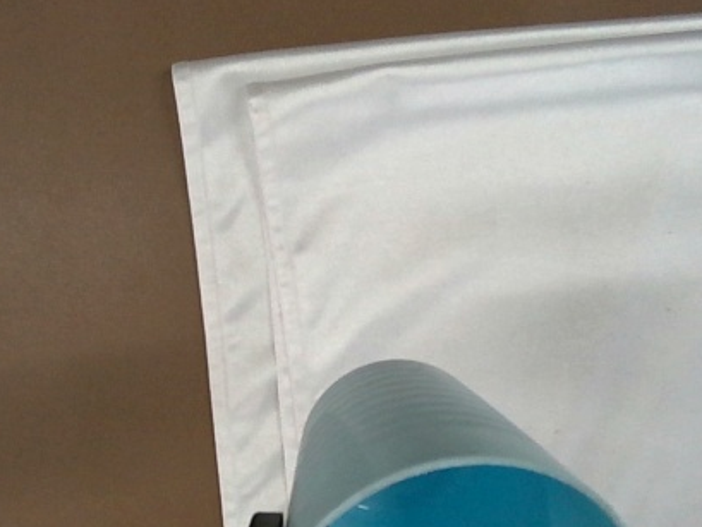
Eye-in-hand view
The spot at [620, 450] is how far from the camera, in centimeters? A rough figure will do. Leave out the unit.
42
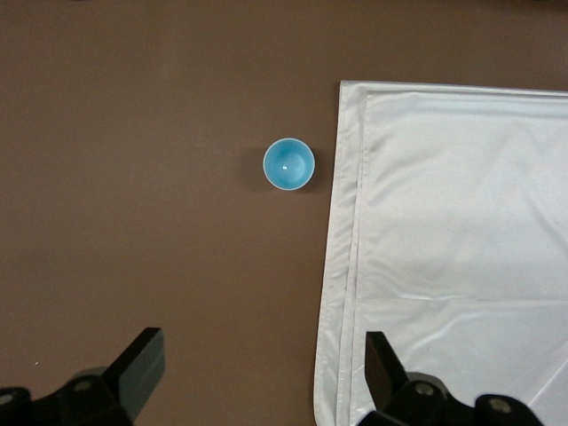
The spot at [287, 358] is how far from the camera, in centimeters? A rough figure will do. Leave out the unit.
62
